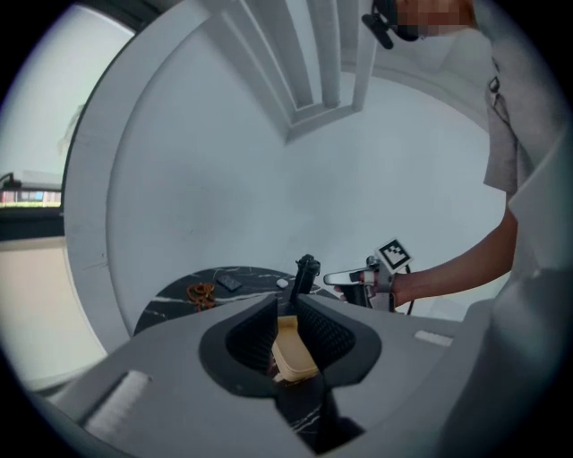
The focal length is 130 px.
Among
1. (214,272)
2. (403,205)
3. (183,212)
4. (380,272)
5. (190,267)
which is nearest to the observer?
(380,272)

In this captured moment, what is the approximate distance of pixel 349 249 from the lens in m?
0.85

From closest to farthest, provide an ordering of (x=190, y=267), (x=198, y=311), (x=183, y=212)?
(x=198, y=311), (x=183, y=212), (x=190, y=267)

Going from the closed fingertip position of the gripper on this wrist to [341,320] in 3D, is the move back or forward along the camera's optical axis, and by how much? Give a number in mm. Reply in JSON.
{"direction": "back", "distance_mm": 47}

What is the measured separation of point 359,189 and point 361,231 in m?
0.28

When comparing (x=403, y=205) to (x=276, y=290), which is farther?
(x=403, y=205)

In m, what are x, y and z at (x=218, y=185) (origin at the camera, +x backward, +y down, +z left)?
(-0.531, -0.182, 0.286)

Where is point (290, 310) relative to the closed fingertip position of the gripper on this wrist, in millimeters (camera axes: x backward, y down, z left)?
(-364, 267, -14)

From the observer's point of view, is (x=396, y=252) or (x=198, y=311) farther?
(x=198, y=311)

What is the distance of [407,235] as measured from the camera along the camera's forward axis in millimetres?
710

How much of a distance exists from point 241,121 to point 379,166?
869mm

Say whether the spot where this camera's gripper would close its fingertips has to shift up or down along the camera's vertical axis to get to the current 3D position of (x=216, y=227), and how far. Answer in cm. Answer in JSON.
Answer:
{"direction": "up", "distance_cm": 5.5}

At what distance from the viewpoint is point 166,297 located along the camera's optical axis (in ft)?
1.11

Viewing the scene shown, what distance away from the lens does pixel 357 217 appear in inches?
32.43

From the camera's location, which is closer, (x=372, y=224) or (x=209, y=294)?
(x=209, y=294)

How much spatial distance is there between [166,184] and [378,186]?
108.2 centimetres

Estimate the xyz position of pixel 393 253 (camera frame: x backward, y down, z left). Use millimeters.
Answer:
(-227, 52, -219)

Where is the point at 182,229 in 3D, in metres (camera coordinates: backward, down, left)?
(-0.431, 0.005, 0.380)

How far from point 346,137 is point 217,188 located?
3.009ft

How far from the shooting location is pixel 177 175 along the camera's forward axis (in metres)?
0.36

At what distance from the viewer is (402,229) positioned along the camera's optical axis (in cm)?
72.2

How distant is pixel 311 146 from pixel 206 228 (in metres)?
0.89

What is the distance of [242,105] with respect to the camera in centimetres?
46.1

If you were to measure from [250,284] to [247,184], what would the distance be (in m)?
0.52

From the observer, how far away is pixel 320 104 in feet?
2.73

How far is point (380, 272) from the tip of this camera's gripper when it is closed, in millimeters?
214

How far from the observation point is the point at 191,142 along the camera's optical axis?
353 mm
